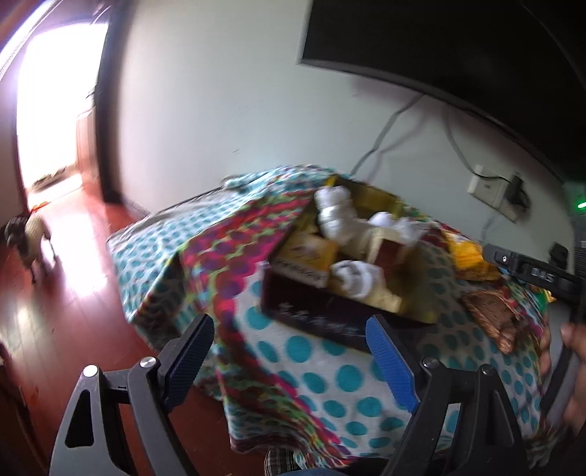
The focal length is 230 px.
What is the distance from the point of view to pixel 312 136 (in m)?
0.580

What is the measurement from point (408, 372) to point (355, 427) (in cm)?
15.7

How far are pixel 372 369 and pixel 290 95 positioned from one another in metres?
0.684

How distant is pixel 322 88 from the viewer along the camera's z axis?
495mm

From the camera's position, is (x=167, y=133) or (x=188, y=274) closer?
(x=188, y=274)

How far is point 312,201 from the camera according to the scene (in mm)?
292

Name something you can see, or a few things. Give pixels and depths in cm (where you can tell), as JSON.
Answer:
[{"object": "dark screen", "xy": [458, 48]}, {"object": "teal-dotted cloth", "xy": [315, 370], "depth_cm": 16.8}, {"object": "dark open box", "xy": [322, 308], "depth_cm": 16.8}, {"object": "yellow snack bag", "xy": [467, 256], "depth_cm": 31.5}, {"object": "bright doorway", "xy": [55, 110]}, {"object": "wall socket", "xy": [491, 187]}]

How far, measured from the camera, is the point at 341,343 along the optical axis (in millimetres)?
182

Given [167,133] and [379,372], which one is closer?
[379,372]

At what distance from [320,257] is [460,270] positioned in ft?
0.923

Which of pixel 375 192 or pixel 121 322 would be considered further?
pixel 121 322

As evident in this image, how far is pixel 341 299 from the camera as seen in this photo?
0.158 metres

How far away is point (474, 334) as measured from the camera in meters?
0.207

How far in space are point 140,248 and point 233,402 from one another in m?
0.398

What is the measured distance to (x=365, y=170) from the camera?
555 mm

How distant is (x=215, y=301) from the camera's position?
21.2cm

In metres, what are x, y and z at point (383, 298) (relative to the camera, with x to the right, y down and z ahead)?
(0.090, 0.044, 0.198)

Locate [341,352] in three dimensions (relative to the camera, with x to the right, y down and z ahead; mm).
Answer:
(45, 86, 178)
